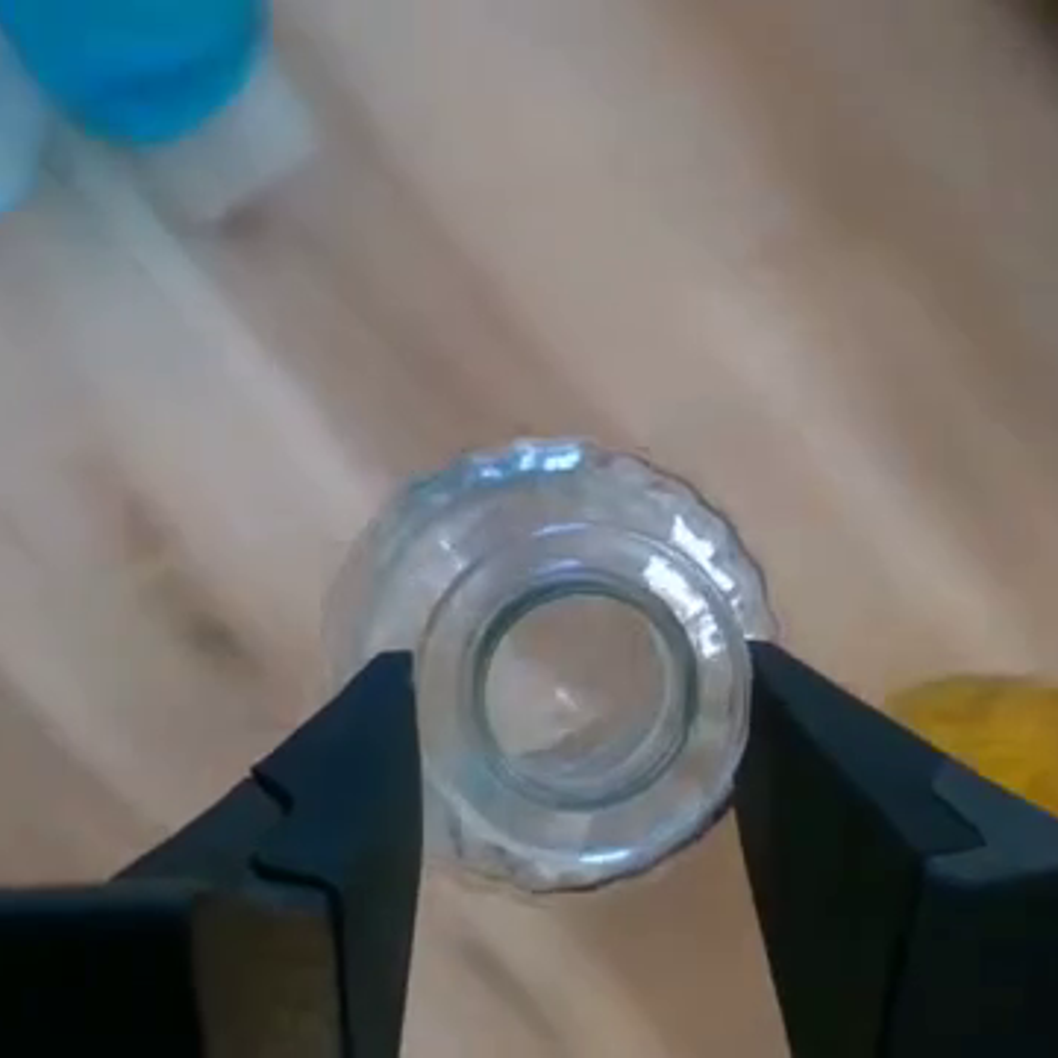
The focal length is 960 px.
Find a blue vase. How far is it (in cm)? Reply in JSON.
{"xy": [139, 60], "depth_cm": 20.1}
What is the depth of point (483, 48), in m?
0.23
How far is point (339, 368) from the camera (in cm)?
22.6
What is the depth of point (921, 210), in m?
0.24
